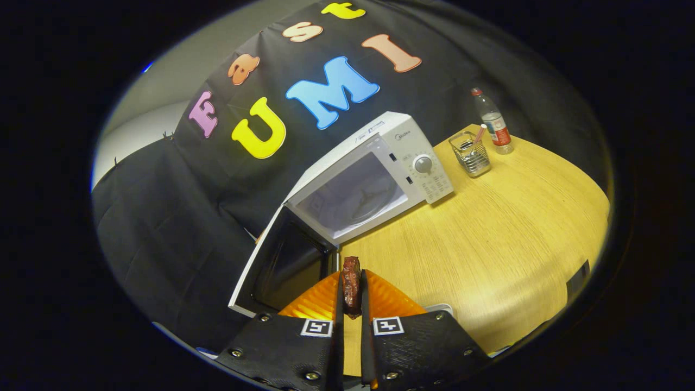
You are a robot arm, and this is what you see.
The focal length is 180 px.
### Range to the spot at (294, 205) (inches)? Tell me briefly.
Relative to the camera, the spot at (294, 205) sits at a depth of 17.5 inches.

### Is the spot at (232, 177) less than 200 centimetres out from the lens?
Yes.

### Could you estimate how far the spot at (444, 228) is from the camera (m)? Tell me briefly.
The range from the camera to the spot at (444, 228) is 0.343 metres.

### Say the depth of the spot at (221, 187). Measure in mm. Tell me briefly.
The depth of the spot at (221, 187) is 873 millimetres.

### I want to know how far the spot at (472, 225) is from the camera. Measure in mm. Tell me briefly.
The spot at (472, 225) lies at roughly 299 millimetres from the camera.

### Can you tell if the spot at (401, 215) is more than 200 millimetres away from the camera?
Yes.

